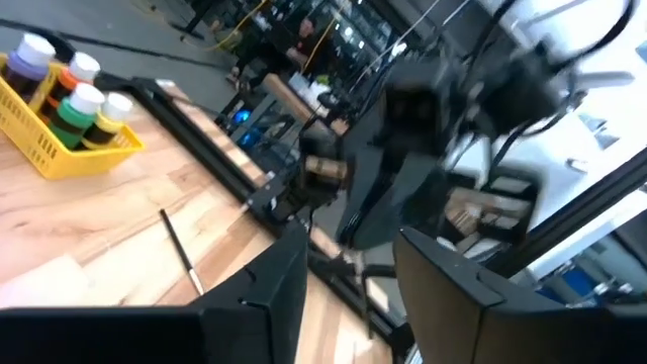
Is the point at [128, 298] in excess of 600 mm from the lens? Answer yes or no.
no
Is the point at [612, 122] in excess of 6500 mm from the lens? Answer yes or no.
no
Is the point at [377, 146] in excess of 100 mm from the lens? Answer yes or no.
yes
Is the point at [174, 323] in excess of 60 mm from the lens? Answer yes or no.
no
